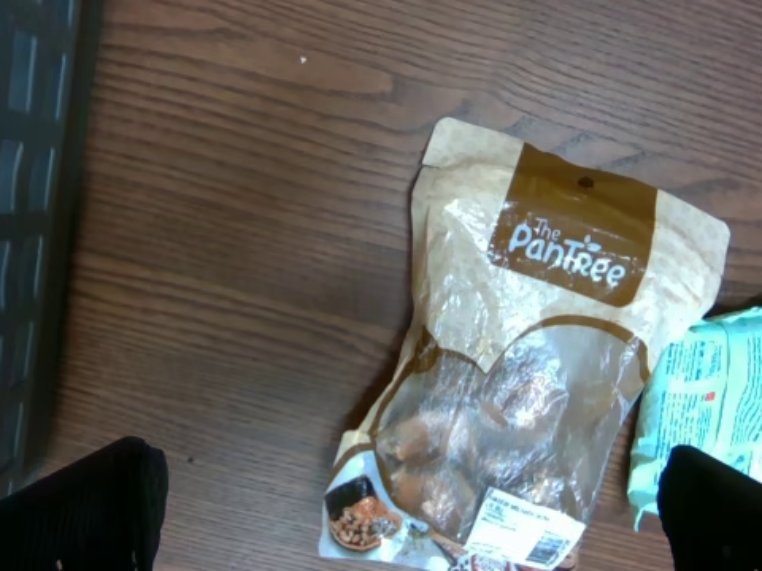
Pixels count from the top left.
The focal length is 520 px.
An arm moving in from the image's right side grabs the first object it reaches horizontally. Which is it, the teal packet at (x=719, y=389) or the tan-and-brown snack pouch?
the teal packet
Were the tan-and-brown snack pouch moved across to the gripper's other side, would it appear left of the gripper in the image?
yes
If paint floods the photo upward from the bottom, does the teal packet at (x=719, y=389) stay clear of it longer than the tan-and-brown snack pouch?
no
